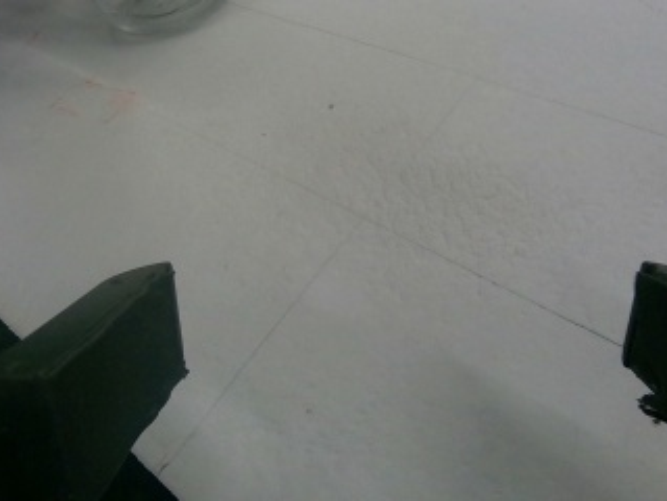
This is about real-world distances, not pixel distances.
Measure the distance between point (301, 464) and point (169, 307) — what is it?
0.073 metres

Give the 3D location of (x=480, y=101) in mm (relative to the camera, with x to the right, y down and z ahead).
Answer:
(67, -68, 201)

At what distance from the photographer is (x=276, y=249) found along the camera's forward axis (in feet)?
0.583

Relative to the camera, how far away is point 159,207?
199 millimetres

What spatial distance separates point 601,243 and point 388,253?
0.076m

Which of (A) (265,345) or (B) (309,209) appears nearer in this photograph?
(A) (265,345)

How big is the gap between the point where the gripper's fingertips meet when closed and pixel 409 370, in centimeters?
4.7

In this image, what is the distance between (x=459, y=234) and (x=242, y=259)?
8.3 centimetres

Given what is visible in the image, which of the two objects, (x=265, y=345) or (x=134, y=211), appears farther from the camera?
(x=134, y=211)

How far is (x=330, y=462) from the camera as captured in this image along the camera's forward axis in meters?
0.134

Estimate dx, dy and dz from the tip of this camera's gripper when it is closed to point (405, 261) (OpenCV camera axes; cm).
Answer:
(1.1, -0.2, 5.3)

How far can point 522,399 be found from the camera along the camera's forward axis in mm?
134

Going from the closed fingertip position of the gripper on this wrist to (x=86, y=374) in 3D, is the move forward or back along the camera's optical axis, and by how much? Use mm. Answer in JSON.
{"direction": "back", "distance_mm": 45}

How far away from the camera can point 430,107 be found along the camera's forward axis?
20.4 centimetres

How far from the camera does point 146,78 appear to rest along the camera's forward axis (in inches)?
9.88

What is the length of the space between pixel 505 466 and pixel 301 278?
90 millimetres

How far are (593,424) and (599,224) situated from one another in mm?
72

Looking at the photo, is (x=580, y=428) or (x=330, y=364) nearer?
(x=580, y=428)

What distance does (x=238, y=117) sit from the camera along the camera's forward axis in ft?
0.727

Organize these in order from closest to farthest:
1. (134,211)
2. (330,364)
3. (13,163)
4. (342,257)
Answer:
(330,364)
(342,257)
(134,211)
(13,163)

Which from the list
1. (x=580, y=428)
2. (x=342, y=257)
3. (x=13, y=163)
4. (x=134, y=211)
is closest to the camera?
(x=580, y=428)

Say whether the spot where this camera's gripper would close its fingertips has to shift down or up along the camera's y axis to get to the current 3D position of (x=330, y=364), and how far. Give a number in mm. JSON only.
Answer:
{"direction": "down", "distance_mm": 31}

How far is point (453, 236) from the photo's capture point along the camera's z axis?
0.548 feet

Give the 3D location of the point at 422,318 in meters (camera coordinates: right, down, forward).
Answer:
(0.030, 0.023, 0.152)

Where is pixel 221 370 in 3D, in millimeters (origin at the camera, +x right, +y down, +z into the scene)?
(-37, 40, 155)

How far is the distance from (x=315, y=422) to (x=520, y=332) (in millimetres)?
71

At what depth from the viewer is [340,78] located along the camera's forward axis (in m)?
0.225
